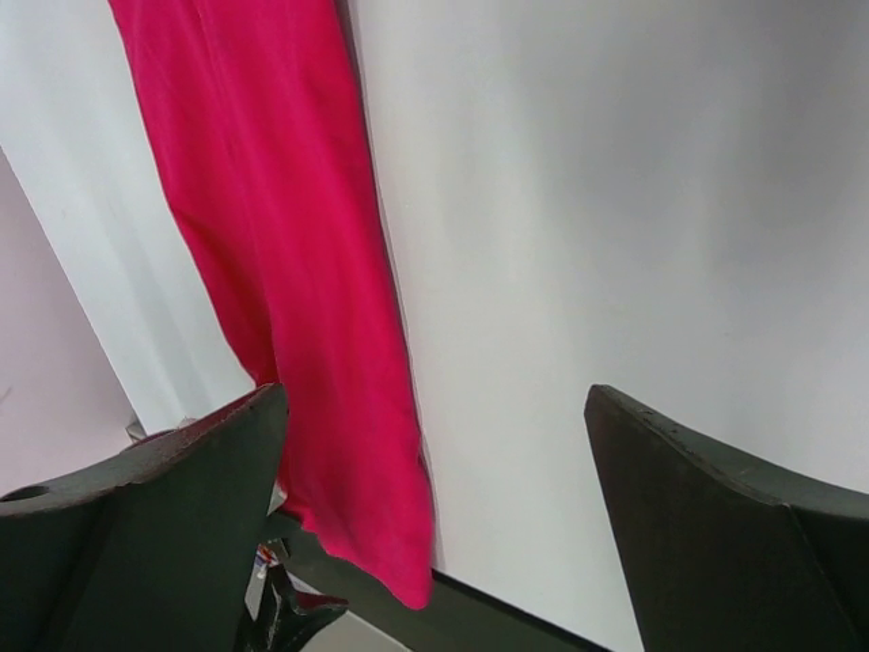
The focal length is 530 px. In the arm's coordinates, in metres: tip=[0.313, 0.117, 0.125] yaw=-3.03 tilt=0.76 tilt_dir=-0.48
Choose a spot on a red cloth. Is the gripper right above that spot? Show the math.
Red cloth: pixel (246, 82)
Going straight down, the gripper lands at: (598, 257)
Offset right in the picture ~ -0.197 m
Offset up in the picture ~ 0.062 m
Picture right, in the arm's axes = (cos(yaw), sin(yaw)) = (cos(-3.03), sin(-3.03)) = (-0.994, -0.111)
Picture up, in the arm's axes = (-sin(yaw), cos(yaw)) = (0.111, -0.994)
Move = offset right * picture right + offset up * picture up = -0.197 * (-0.994, -0.111) + 0.062 * (0.111, -0.994) = (0.203, -0.040) m
New position = tip + move = (0.313, 0.117) + (0.203, -0.040) = (0.516, 0.077) m
Distance to move = sqrt(0.203**2 + (-0.040)**2) = 0.207 m
Lined up (within 0.02 m)? 0.207 >= 0.02, so no
